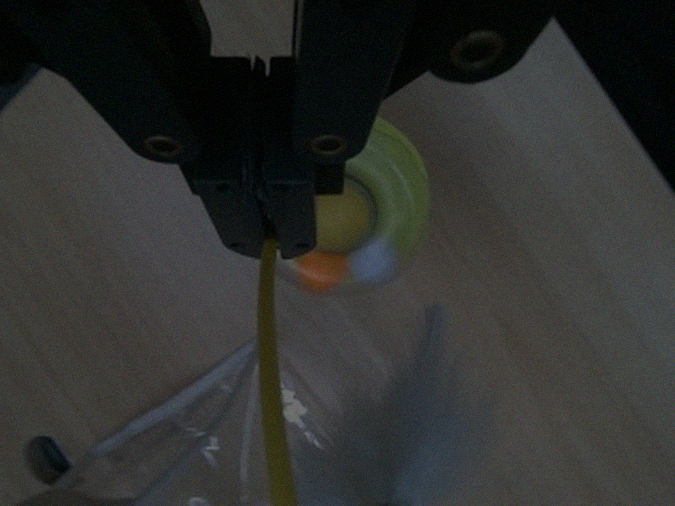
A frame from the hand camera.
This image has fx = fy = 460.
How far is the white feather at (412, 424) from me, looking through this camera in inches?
12.9 inches

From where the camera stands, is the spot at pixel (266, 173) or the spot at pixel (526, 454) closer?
the spot at pixel (266, 173)

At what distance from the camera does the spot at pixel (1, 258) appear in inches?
14.4 inches

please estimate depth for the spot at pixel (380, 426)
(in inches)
13.0 inches

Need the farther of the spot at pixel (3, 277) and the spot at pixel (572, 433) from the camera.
the spot at pixel (3, 277)

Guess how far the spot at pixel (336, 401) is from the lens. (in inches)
13.2 inches

